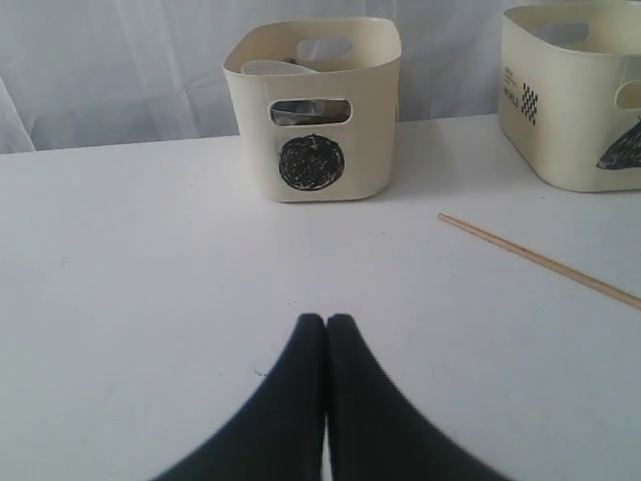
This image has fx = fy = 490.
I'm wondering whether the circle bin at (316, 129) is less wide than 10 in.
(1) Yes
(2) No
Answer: 1
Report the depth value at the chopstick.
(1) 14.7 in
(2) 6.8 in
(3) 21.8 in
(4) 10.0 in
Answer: 1
